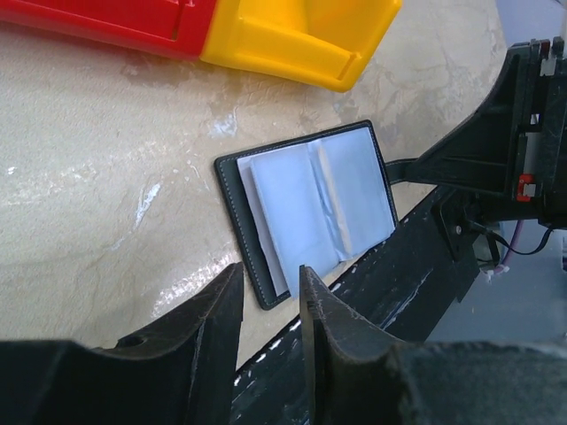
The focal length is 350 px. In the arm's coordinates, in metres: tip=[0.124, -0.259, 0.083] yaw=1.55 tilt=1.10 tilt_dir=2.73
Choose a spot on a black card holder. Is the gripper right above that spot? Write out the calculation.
Black card holder: at (227, 172)
Going straight down, the gripper lands at: (201, 268)
Offset right in the image: about 0.014 m
Offset up in the image: about 0.060 m
Image right, in the arm's axes = (cos(yaw), sin(yaw)) = (cos(1.55), sin(1.55)) = (0.021, 1.000)
Image up, in the arm's axes = (-sin(yaw), cos(yaw)) = (-1.000, 0.021)
Move = offset right * image right + offset up * image up = 0.014 * (0.021, 1.000) + 0.060 * (-1.000, 0.021) = (-0.060, 0.015) m
New position = tip + move = (0.124, -0.259) + (-0.060, 0.015) = (0.064, -0.244) m
Distance to move = sqrt((-0.060)^2 + 0.015^2) = 0.062 m
Lined up (within 0.02 m)? 0.062 >= 0.02, so no
